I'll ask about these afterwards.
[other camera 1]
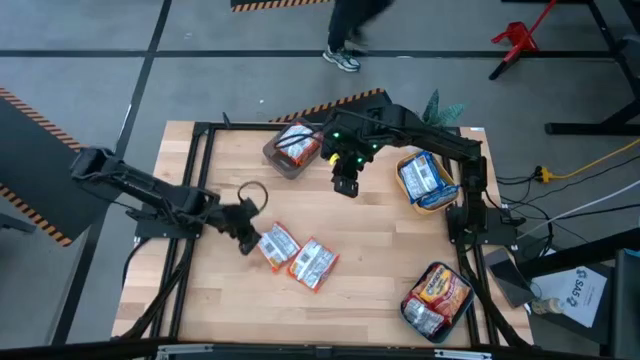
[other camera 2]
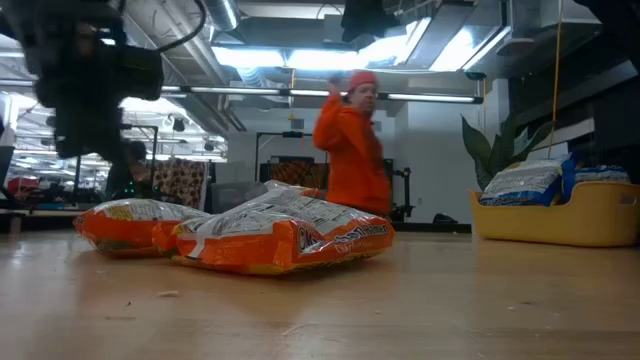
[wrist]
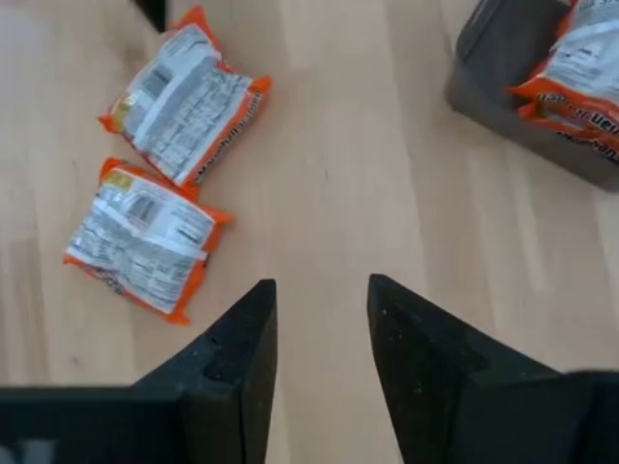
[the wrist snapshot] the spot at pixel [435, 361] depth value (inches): 2.7
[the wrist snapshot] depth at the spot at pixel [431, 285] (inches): 14.3
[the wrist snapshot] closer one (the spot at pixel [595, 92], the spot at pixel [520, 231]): spot at pixel [595, 92]
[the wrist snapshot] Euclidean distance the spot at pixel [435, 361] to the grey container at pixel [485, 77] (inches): 14.0
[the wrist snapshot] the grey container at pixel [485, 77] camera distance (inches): 14.4
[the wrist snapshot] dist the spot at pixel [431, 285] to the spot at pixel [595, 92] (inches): 7.1
